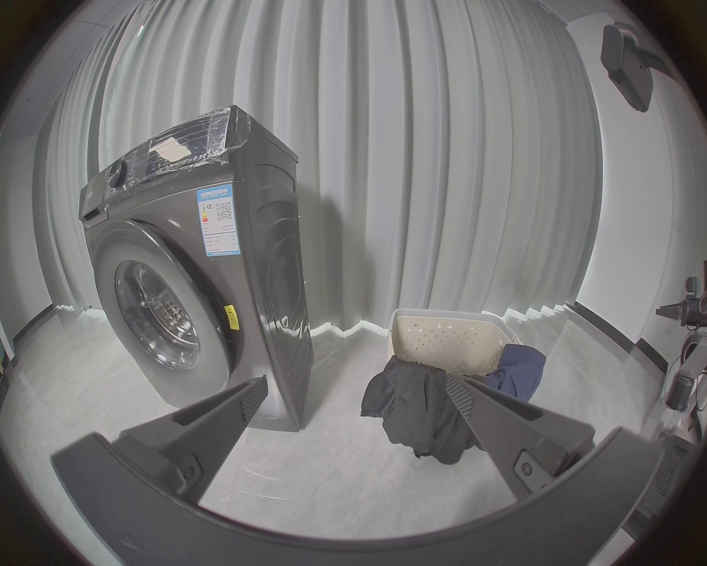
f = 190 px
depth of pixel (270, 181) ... 36.4 cm
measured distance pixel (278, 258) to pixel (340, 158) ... 52.6 cm
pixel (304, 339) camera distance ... 68.1 cm
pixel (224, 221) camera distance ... 25.7 cm
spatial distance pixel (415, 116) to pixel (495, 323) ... 90.6 cm
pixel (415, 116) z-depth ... 66.5 cm
